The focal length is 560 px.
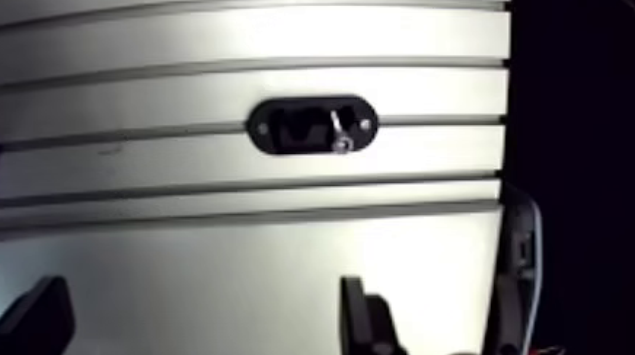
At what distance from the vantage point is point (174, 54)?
0.420 meters

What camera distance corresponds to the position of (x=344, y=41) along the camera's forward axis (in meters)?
0.435

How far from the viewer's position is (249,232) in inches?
18.20

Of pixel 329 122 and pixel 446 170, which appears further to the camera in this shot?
pixel 446 170

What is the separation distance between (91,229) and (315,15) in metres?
0.257

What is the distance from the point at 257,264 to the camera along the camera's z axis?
0.471 metres

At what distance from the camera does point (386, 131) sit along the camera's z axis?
462mm

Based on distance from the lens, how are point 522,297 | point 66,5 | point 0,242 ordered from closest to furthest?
point 66,5 → point 0,242 → point 522,297

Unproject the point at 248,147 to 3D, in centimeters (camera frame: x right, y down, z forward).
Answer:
(-5.6, -2.4, 45.1)

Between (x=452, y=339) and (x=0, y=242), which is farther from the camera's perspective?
(x=452, y=339)

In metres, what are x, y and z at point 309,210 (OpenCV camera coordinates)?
(-0.007, 0.028, 0.474)

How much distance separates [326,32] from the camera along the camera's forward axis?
43.1 cm

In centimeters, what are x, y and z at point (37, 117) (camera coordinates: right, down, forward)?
(-23.1, -5.4, 42.0)

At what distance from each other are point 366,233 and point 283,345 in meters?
0.131

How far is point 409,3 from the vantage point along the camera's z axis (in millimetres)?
436

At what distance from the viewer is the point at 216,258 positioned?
1.527ft

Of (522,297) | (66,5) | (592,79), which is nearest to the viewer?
(66,5)

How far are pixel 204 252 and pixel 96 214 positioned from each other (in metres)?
0.100

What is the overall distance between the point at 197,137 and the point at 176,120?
22 millimetres

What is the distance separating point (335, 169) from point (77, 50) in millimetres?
234

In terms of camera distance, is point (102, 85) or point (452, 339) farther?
point (452, 339)

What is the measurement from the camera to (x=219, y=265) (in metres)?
0.468
